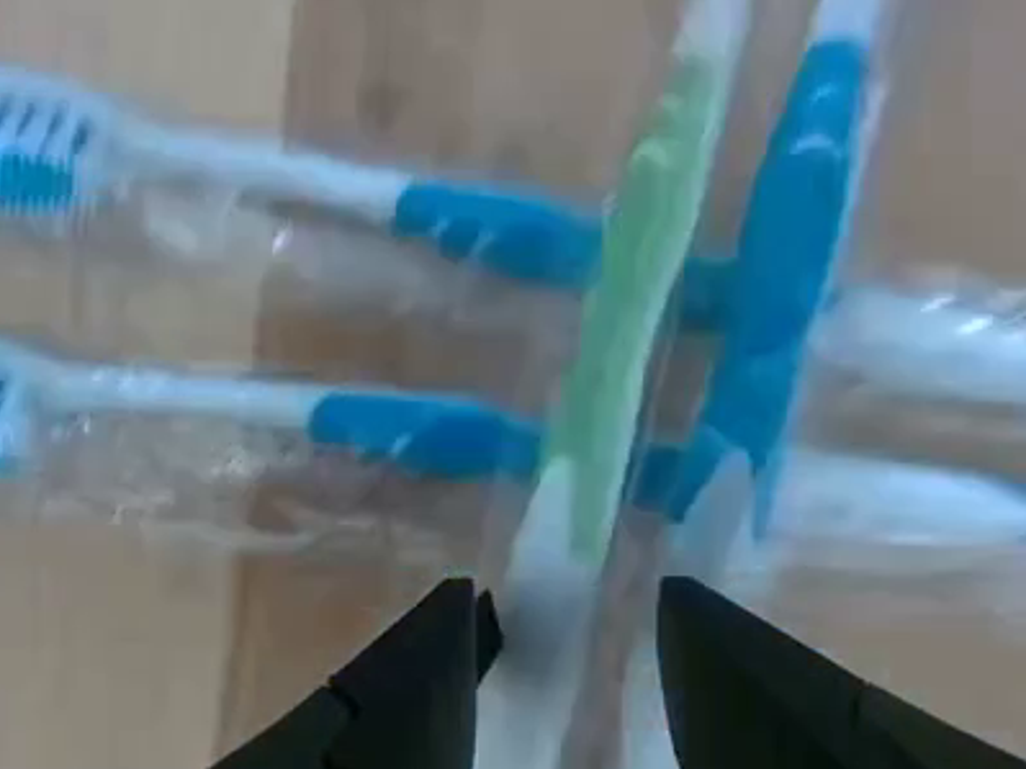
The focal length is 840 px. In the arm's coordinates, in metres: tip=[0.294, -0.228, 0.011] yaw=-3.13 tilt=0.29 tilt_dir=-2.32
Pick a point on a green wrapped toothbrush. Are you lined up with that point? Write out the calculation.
Green wrapped toothbrush: pixel (613, 399)
Where the gripper would land: (556, 600)
Offset right in the picture: about 0.006 m
Offset up in the picture: about 0.026 m
Picture right, in the arm's axes = (cos(yaw), sin(yaw)) = (cos(-3.13), sin(-3.13)) = (-1.000, -0.012)
Picture up, in the arm's axes = (-sin(yaw), cos(yaw)) = (0.012, -1.000)
Move = offset right * picture right + offset up * picture up = 0.006 * (-1.000, -0.012) + 0.026 * (0.012, -1.000) = (-0.006, -0.026) m
New position = tip + move = (0.294, -0.228) + (-0.006, -0.026) = (0.288, -0.254) m
Length of the move = sqrt((-0.006)^2 + (-0.026)^2) = 0.027 m
Lined up (within 0.02 m)? 0.027 >= 0.02, so no
